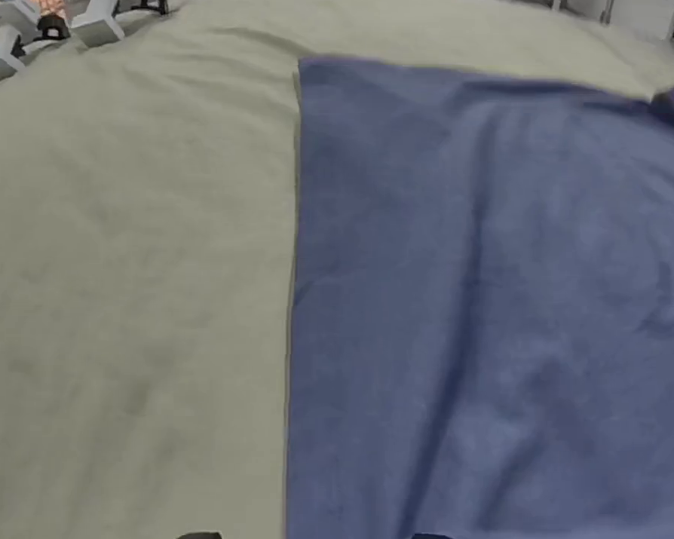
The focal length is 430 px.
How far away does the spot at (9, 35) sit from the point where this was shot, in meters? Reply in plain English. In camera coordinates, the spot at (9, 35) has a depth of 0.593m.
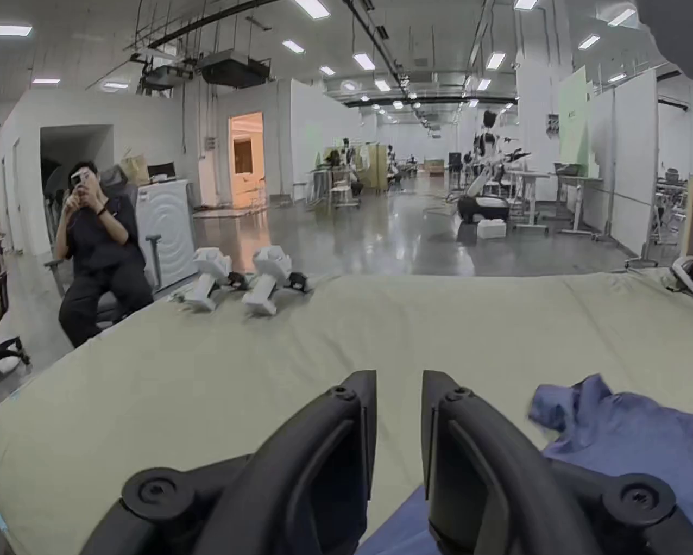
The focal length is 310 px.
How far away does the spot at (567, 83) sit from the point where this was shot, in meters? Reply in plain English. In camera coordinates, the spot at (567, 83) has a depth of 2.793m.
